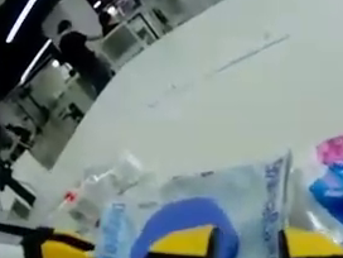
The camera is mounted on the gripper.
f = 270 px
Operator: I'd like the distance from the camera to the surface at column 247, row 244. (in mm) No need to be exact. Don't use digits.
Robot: one hundred sixty-one millimetres
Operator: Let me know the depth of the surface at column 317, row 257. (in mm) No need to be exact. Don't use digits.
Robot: seventy-eight millimetres
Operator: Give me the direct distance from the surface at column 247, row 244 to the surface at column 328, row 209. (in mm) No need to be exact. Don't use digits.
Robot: sixty-three millimetres
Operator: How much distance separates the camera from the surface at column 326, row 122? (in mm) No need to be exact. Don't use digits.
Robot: one hundred ninety-six millimetres
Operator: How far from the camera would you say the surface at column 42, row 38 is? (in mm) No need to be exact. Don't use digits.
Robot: five thousand one hundred ninety-six millimetres
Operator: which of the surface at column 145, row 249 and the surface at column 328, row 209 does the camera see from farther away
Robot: the surface at column 145, row 249
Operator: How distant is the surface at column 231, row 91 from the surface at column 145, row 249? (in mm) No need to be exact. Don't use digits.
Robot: two hundred twenty-seven millimetres
